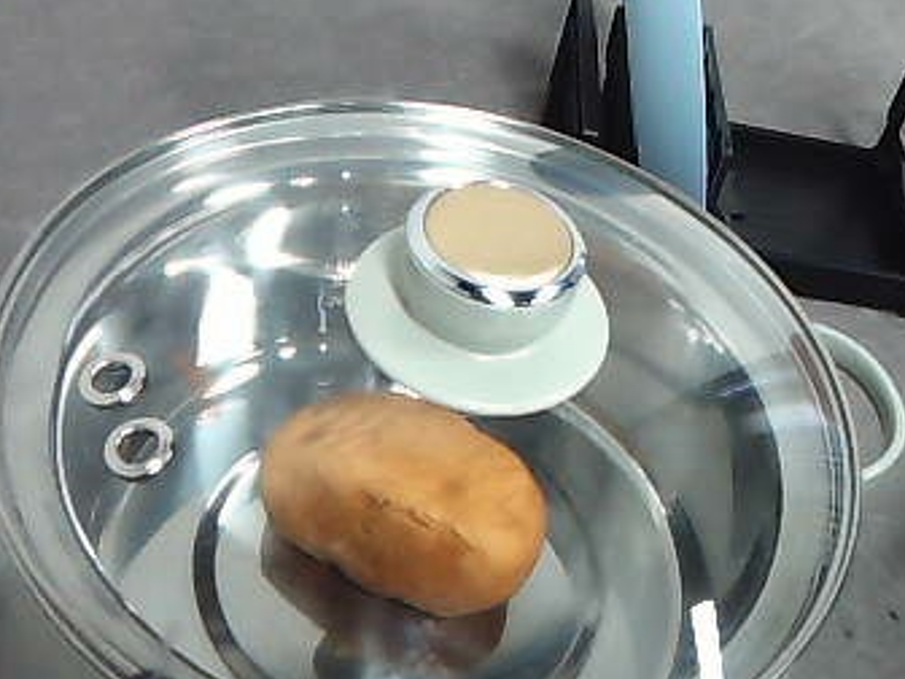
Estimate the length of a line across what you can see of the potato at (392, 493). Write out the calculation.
True size ≈ 9.3 cm
Edge pixels: (267, 445), (541, 551)
Apparent size = √((541 - 267)² + (551 - 445)²) = 294 px
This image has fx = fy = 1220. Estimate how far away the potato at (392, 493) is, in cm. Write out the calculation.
Distance from the camera = focal length × true size / apparent size = 1220 × 9.3 / 294 = 38.6 cm
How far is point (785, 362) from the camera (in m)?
0.398
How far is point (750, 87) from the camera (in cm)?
75.1
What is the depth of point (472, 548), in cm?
36.7
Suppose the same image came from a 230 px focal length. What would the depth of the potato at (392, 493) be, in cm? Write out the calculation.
Distance from the camera = focal length × true size / apparent size = 230 × 9.3 / 294 = 7.3 cm
